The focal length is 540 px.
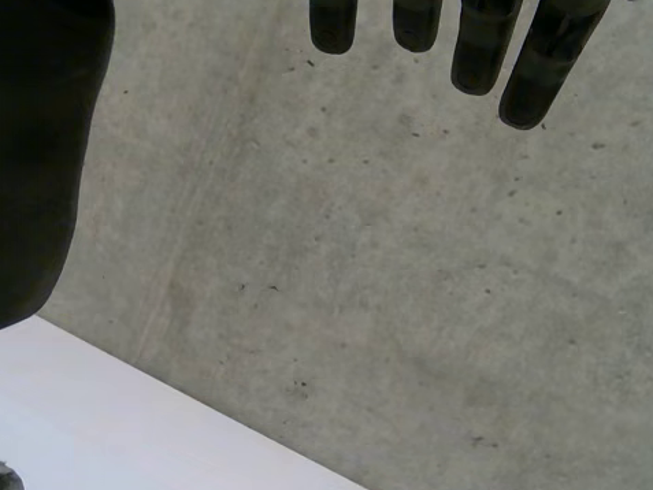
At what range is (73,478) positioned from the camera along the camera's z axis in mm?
469

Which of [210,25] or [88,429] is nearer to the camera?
[88,429]

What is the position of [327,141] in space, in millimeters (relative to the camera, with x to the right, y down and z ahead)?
(1, -119, 620)

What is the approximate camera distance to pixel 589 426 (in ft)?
1.87

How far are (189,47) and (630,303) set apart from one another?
57.3 centimetres

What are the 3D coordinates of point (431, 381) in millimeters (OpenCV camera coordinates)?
(117, 151, 603)

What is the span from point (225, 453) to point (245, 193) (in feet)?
0.96

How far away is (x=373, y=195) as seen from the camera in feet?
2.00

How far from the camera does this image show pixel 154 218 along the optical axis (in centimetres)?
66.8

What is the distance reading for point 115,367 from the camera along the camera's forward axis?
651mm

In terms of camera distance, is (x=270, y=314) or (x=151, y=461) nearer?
(x=151, y=461)

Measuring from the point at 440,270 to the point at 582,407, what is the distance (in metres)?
0.20

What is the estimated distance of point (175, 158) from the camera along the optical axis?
2.165ft

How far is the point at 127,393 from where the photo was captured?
60.9 cm

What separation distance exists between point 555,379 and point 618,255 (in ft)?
0.48

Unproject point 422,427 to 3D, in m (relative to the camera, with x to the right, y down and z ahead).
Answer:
(0.107, 0.205, 0.607)

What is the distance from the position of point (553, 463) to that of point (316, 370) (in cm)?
27.3

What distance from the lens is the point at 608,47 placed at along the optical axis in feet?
1.82

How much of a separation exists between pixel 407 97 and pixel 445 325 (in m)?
0.26

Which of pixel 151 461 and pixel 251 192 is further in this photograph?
pixel 251 192

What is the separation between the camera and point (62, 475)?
18.33 inches
